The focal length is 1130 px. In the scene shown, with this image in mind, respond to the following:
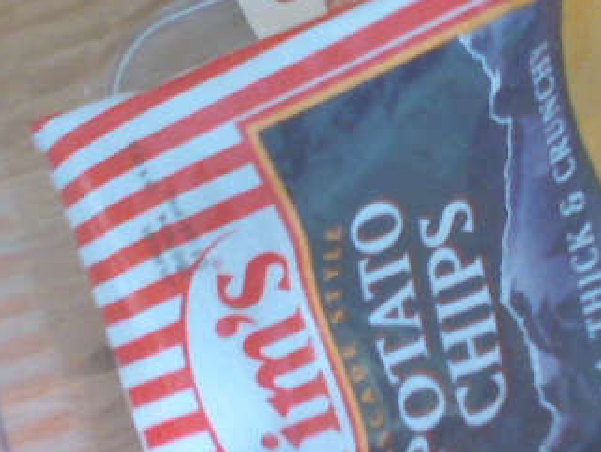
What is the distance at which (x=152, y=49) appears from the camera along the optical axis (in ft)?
0.873

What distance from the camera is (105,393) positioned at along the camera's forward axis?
0.260 metres

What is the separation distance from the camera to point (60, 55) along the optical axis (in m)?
0.270

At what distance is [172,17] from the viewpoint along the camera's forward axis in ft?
0.872

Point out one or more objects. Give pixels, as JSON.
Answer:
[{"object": "chip bag", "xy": [428, 342]}]

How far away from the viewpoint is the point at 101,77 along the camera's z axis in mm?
268

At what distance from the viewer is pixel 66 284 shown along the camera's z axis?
0.869 ft

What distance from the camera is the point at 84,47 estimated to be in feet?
0.884
